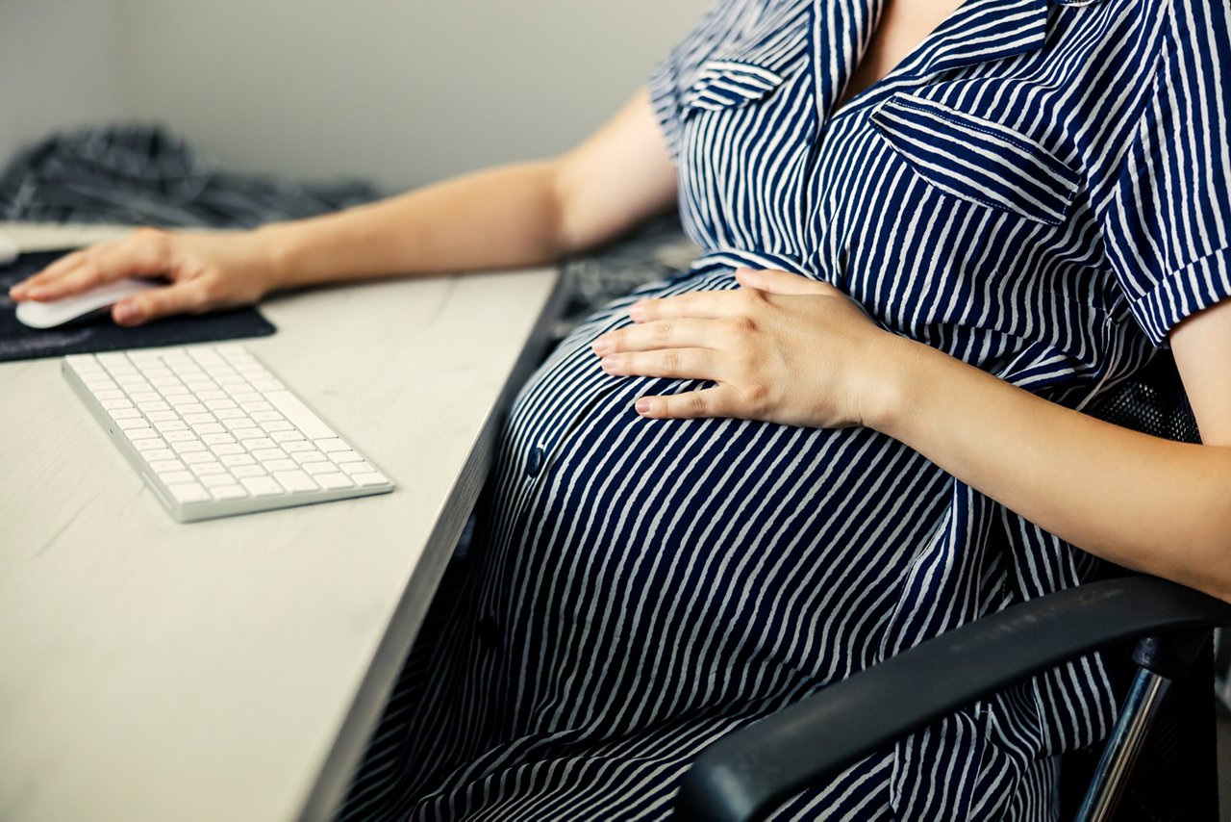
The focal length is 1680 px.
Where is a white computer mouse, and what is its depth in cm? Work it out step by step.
Position in the image: (79, 303)
Endpoints: (18, 320), (162, 284)
Span in pixels = sqrt((162 - 18)^2 + (320 - 284)^2) = 148 px
Real span: about 10.2 cm
Distance from the camera = focal length * real span / span in pixels = 1680 * 10.2 / 148 = 115.8 cm
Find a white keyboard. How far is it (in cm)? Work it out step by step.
Position in the image: (219, 431)
Endpoints: (64, 372), (389, 491)
Span in pixels = sqrt((389 - 64)^2 + (491 - 372)^2) = 346 px
Real span: about 20.3 cm
Distance from the camera = focal length * real span / span in pixels = 1680 * 20.3 / 346 = 98.6 cm
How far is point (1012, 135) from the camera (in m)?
1.010
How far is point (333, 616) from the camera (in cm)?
83.7
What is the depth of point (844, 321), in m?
1.034
